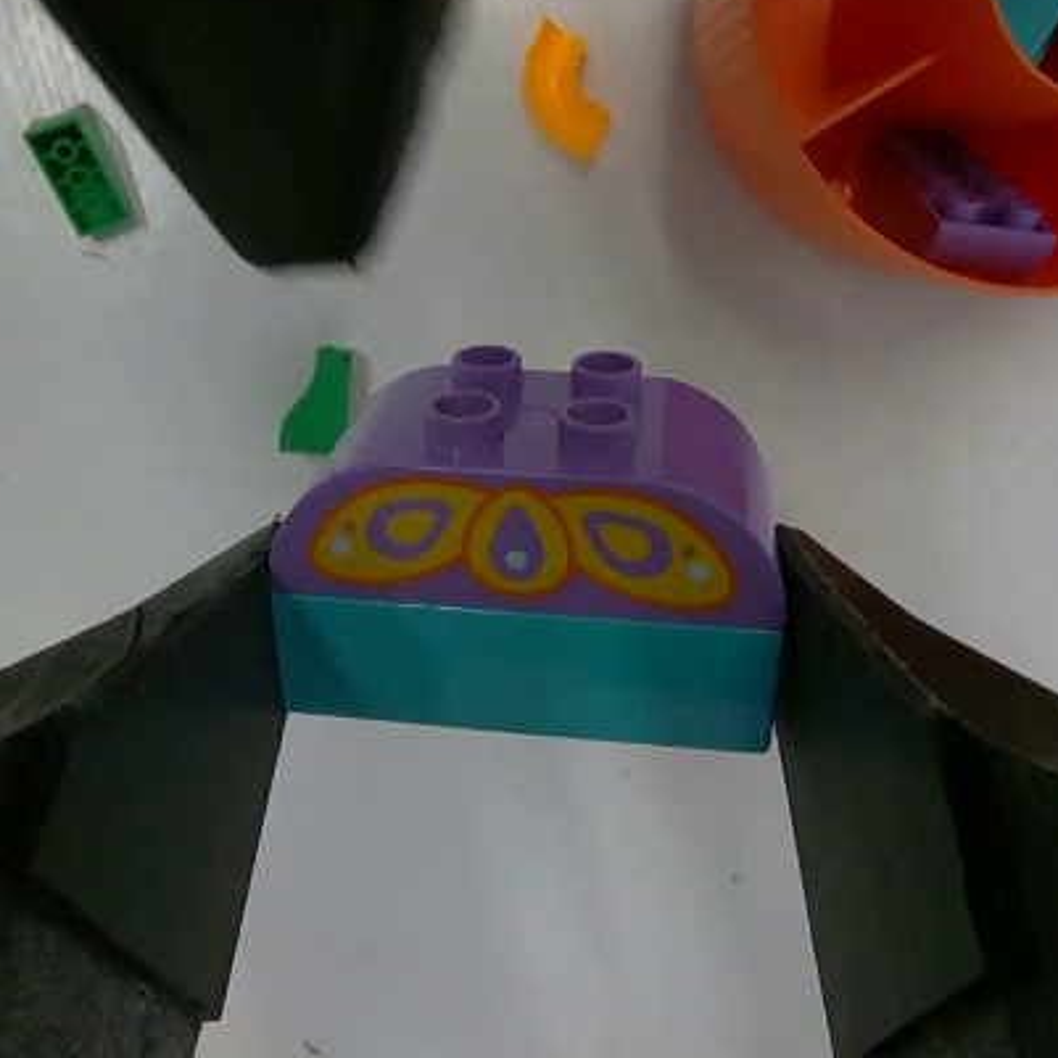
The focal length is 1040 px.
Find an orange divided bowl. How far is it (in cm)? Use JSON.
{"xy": [848, 27], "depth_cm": 29.1}
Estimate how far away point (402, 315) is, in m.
0.322
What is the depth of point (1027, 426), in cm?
35.8
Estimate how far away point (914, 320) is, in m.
0.347
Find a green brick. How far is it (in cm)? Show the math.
Location: (75, 146)
Edges: (57, 117), (120, 230)
Size in pixels = √((120 - 57)² + (230 - 117)²) = 129 px
Physical size ≈ 3.4 cm
Depth = focal length × physical size / size in pixels = 1040 × 3.4 / 129 = 27.4 cm
